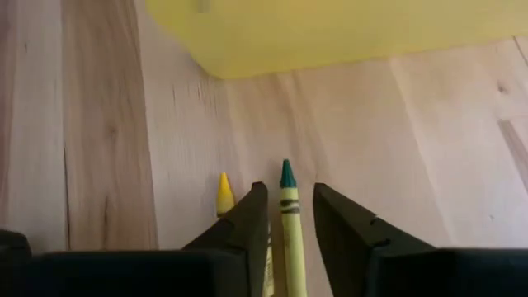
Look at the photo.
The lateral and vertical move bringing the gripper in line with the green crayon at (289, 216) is 0.2 cm left and 1.6 cm down.
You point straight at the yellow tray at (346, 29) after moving 2.2 cm right and 6.3 cm up.
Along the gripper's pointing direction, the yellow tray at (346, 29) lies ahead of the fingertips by 2.9 cm.
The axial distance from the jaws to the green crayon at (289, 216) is 0.7 cm.
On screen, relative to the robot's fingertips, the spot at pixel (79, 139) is higher.
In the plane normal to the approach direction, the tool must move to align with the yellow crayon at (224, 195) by 3.2 cm left and 1.0 cm down.
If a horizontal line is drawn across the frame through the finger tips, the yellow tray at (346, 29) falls above it.
